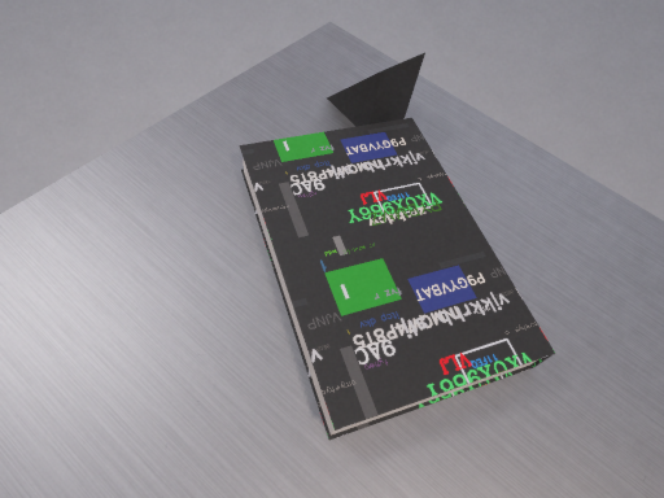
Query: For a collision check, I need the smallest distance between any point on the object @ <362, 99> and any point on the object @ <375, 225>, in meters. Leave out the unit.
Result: 0.012
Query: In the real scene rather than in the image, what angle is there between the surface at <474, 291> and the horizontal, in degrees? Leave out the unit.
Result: 0
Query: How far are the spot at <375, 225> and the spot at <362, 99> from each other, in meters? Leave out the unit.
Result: 0.111
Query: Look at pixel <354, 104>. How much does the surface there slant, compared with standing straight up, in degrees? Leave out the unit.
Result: 0
